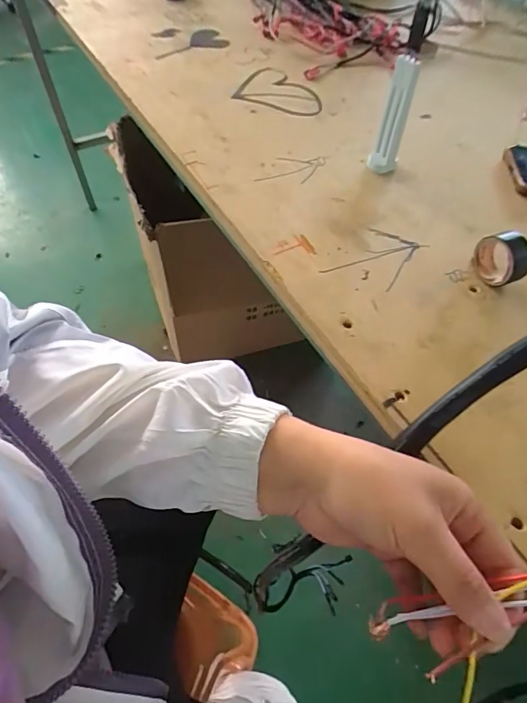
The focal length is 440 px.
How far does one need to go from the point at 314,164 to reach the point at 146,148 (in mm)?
631

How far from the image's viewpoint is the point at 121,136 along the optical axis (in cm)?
95.7

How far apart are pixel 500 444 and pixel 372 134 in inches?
13.00

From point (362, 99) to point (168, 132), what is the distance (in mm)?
236

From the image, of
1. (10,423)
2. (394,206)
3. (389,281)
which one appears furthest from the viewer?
(394,206)

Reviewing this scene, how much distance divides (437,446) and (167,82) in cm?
50.8

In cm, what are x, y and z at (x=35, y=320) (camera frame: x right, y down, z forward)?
(-13.7, -1.8, 26.4)

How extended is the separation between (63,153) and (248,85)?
1.46m

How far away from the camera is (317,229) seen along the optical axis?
384 mm

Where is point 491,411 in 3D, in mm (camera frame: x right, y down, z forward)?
(149, 39, 288)

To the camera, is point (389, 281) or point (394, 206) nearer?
point (389, 281)

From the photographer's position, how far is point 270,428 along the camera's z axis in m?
0.23

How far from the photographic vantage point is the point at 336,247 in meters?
0.37

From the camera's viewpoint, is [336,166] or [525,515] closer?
[525,515]

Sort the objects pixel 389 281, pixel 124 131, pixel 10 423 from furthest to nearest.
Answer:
1. pixel 124 131
2. pixel 389 281
3. pixel 10 423

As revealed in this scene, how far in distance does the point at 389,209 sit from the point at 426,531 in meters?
0.30

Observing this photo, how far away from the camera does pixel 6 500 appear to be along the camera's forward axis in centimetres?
19.3

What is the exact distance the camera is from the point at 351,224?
391 millimetres

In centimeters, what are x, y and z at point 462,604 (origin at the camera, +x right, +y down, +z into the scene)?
(8.7, 11.1, 19.4)

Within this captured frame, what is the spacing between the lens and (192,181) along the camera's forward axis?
1.424ft

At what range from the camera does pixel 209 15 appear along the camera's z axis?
2.093 feet

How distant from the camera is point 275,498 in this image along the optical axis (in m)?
0.23

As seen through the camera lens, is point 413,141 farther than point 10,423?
Yes
